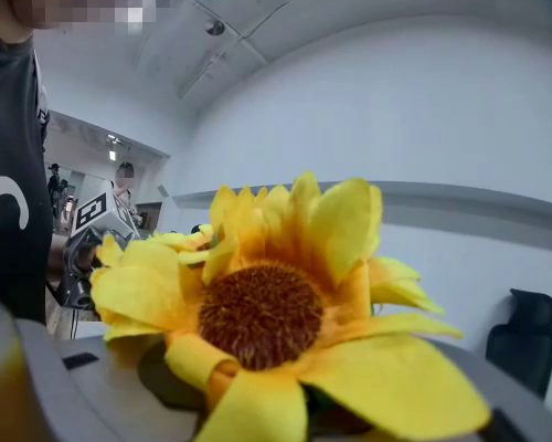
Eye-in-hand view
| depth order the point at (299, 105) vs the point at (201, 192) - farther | the point at (201, 192) |
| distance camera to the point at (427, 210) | 0.6 metres |
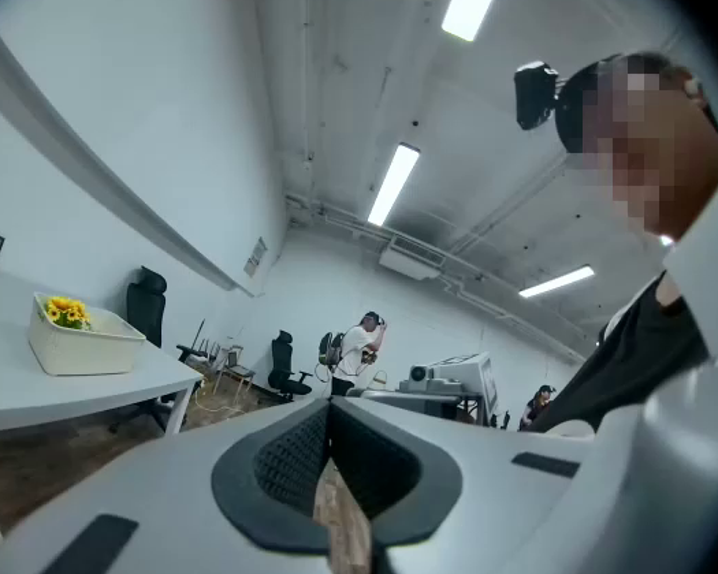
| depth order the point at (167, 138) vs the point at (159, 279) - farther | the point at (159, 279) |
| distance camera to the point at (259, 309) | 3.1 metres |
